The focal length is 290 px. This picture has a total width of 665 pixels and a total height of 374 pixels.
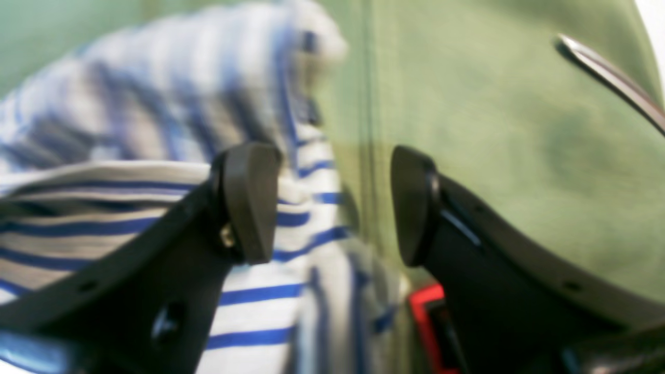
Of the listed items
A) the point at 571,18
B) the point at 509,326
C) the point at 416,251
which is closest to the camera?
the point at 509,326

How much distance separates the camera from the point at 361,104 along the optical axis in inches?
6.27

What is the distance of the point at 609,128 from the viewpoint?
0.149 metres

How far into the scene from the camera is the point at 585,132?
0.491ft

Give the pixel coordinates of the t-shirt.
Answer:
[156, 172]

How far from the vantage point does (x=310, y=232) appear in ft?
0.412

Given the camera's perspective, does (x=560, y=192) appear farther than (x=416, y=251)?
Yes

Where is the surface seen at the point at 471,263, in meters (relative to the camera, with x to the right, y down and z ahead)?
(0.035, 0.019, 0.071)

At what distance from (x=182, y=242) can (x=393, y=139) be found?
0.116 metres

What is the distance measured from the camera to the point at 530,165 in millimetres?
148

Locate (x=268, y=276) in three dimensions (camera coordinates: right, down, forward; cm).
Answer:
(-2.9, 3.9, 12.6)

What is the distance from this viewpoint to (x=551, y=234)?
14.0 centimetres

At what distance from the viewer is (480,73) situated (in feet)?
0.527

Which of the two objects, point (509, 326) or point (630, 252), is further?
point (630, 252)

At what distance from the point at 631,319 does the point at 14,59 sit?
0.302 m

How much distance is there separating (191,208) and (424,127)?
123mm

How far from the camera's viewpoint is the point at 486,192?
146 millimetres

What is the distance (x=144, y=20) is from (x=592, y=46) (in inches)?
10.57
